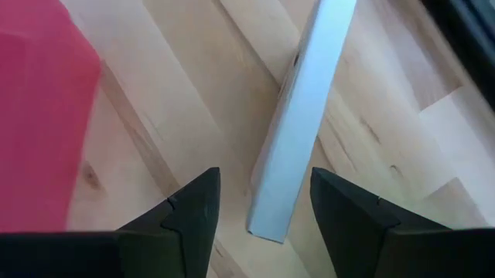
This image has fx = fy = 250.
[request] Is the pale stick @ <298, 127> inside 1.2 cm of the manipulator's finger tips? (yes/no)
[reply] no
